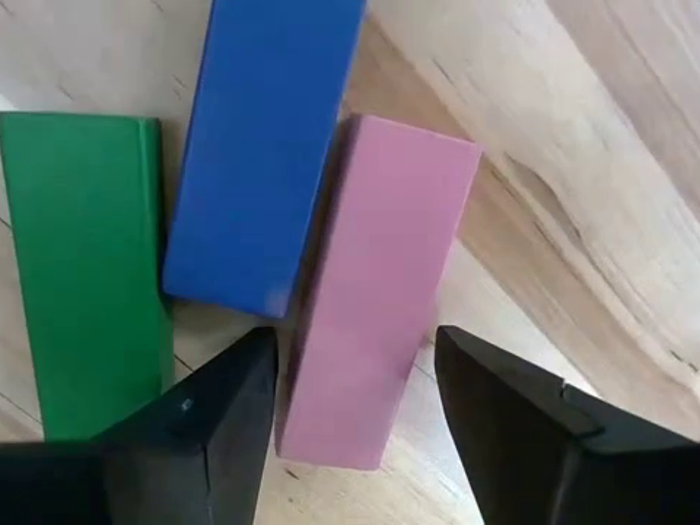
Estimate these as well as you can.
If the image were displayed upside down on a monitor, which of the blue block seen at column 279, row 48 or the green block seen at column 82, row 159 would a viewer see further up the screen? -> The green block.
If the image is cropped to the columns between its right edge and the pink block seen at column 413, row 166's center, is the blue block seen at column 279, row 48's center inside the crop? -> No.
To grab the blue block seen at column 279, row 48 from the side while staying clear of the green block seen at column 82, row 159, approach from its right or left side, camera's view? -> Right.
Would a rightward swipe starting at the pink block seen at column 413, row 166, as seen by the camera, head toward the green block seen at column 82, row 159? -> No.
